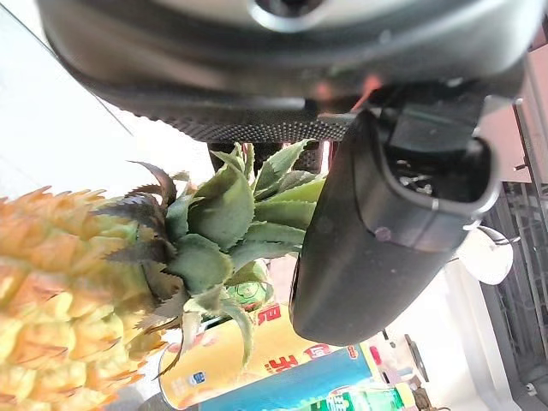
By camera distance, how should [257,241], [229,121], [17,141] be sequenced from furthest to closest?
[17,141] → [257,241] → [229,121]

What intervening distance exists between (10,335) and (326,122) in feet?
0.385

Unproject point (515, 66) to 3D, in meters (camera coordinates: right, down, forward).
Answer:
(0.043, -0.028, 0.047)

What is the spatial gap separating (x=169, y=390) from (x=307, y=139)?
0.986 ft

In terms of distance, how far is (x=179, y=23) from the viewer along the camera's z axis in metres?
0.040

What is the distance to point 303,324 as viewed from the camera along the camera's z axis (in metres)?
0.090

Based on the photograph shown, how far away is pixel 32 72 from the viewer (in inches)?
9.84

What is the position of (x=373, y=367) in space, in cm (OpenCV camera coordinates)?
(9.3, 15.6, 27.0)

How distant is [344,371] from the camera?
273 mm

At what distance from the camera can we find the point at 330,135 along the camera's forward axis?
7.2 centimetres

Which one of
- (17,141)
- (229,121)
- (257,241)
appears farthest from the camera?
(17,141)

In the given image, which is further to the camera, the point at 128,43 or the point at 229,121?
the point at 229,121

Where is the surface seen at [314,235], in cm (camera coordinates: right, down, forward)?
(0.9, 0.5, 7.4)

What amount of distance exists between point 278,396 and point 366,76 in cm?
32.2

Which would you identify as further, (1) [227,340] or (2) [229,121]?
(1) [227,340]

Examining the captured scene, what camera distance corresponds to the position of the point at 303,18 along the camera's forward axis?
39 millimetres

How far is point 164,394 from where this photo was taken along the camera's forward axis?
26.6 cm

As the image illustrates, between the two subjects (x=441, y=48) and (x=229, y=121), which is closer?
(x=441, y=48)

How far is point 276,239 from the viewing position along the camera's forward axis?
0.088 meters

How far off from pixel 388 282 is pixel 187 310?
0.205ft

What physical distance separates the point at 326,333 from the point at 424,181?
6.1cm

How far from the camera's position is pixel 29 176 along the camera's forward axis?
21.0cm

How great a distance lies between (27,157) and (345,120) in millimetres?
276
